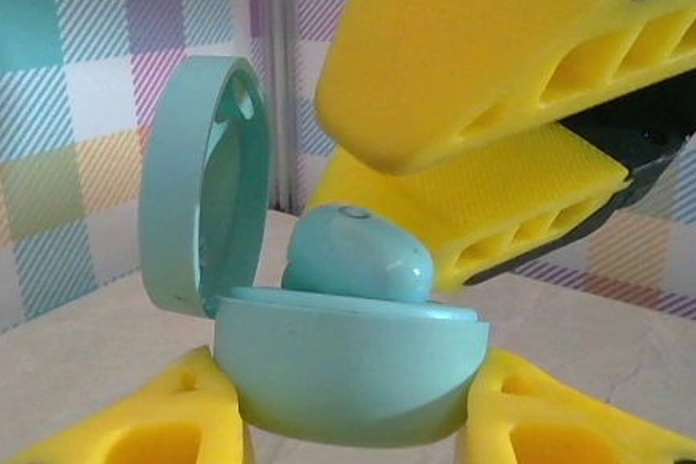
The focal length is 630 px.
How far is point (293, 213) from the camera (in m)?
1.015
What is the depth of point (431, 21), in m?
0.072
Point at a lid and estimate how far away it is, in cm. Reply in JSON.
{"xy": [192, 181], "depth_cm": 7.8}
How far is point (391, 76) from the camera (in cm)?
7.4
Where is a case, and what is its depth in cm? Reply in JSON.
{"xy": [352, 373], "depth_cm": 7.2}
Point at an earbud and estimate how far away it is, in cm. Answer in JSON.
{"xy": [357, 255], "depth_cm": 8.4}
